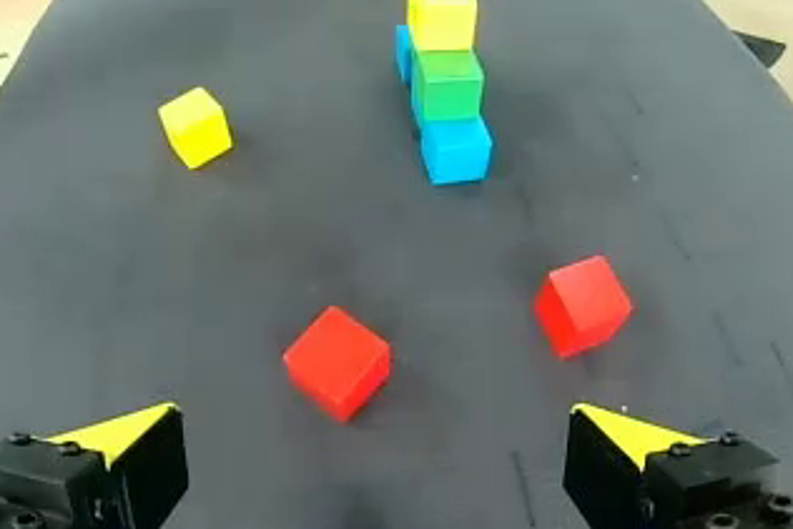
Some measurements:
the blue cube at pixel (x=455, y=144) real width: 4 cm.
